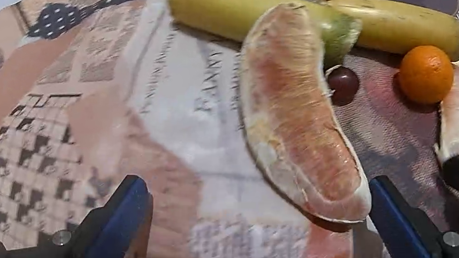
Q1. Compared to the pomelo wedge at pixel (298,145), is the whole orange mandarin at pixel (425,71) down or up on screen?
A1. up

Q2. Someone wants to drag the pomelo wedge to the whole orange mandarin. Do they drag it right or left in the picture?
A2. right

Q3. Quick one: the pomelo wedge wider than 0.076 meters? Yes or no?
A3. no

